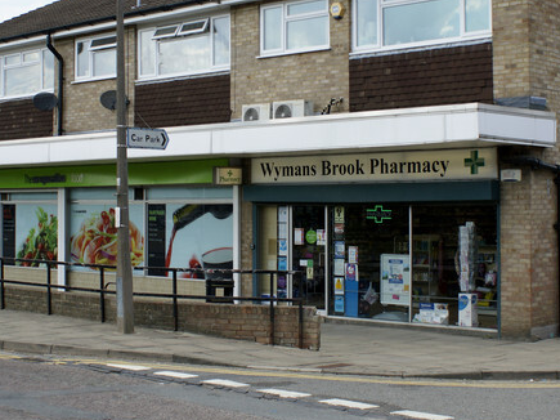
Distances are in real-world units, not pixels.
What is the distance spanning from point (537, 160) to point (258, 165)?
5.45 meters

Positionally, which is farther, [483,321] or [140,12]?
[140,12]

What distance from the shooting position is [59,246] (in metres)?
21.6

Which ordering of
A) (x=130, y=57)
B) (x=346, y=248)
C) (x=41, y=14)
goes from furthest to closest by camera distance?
(x=41, y=14) → (x=130, y=57) → (x=346, y=248)

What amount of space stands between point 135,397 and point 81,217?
12.2 m

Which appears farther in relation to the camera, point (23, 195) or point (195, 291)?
point (23, 195)

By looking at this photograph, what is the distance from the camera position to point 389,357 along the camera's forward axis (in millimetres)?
12442

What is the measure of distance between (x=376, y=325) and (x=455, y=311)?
151 cm

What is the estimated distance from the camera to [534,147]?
46.7 feet

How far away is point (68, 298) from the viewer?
16.1 meters

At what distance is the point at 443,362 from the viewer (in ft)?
39.3

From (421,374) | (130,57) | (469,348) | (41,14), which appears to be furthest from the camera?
(41,14)

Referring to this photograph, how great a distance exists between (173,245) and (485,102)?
756cm

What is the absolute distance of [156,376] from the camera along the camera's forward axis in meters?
11.0

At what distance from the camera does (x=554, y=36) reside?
14.6 meters

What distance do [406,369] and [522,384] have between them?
1367 mm

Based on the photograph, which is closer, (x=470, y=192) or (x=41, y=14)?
(x=470, y=192)

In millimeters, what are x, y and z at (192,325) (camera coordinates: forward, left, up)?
(14153, 1298, -1706)

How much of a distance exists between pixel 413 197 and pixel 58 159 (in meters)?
8.23

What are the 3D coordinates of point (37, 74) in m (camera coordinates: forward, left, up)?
(22.26, 5.71, 3.20)

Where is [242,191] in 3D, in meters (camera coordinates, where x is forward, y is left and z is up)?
(17.74, 0.70, 0.35)

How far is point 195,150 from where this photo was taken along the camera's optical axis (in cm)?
1711

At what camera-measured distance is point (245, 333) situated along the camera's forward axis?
13498 mm
